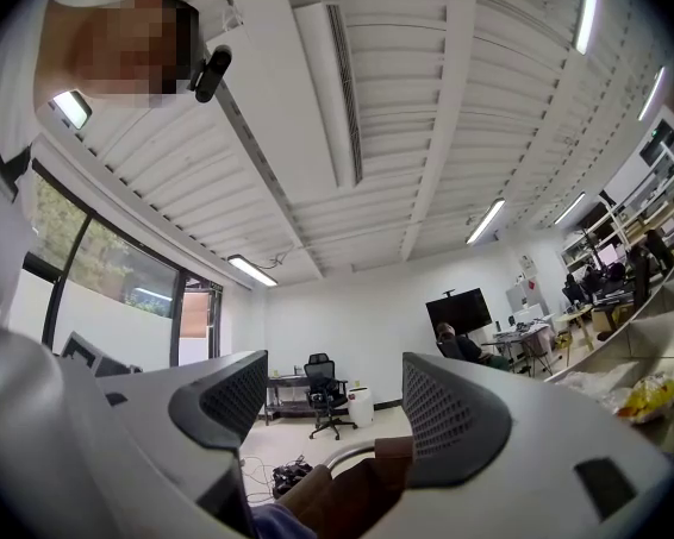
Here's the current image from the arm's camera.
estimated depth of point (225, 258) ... 3.05 meters
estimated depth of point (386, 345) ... 3.34 meters
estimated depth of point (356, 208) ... 2.44 meters
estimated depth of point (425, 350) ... 3.18 meters
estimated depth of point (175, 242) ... 2.06 meters
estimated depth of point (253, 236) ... 2.60 meters
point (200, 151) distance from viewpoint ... 1.24 meters
